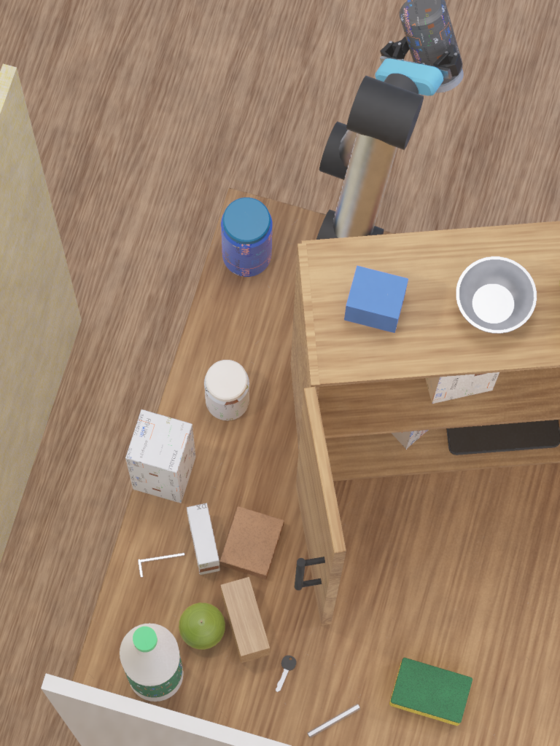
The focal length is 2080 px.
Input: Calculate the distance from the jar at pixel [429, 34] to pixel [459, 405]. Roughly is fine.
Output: 0.6 metres.
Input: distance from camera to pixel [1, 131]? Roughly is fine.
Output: 2.9 metres.
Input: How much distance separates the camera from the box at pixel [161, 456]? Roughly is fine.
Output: 2.8 metres.
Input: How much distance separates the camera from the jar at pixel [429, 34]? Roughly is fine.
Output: 3.0 metres.
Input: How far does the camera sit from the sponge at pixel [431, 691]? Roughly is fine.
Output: 2.8 metres.
